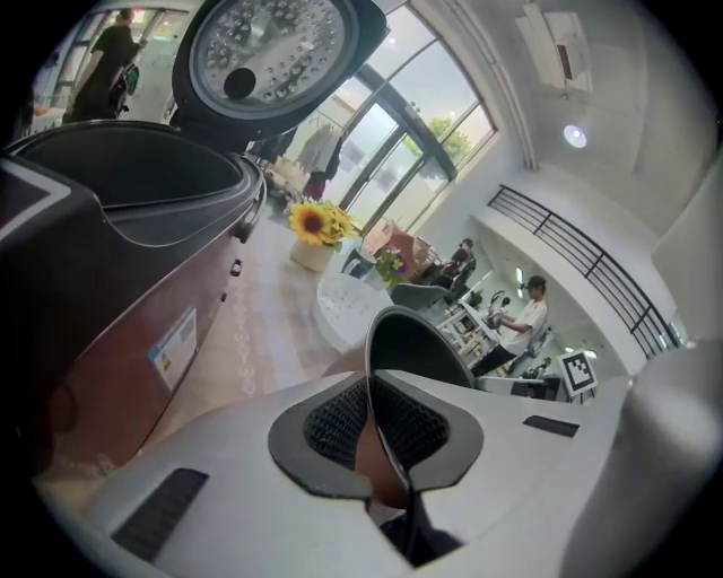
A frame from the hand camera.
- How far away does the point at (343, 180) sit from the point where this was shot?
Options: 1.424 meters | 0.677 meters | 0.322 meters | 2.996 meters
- 2.996 meters
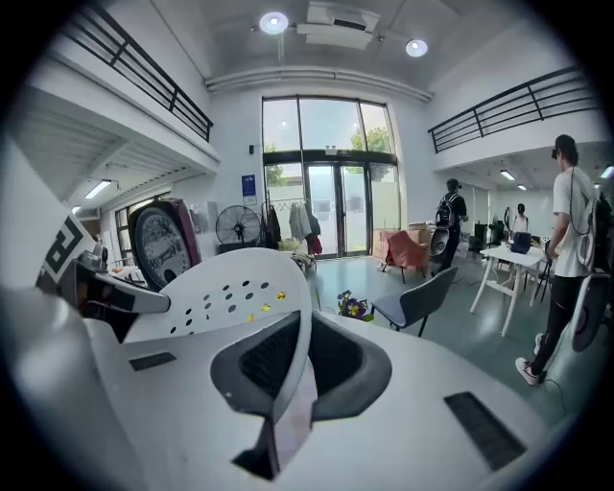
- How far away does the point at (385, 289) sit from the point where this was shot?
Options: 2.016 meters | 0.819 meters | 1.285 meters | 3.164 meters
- 2.016 meters
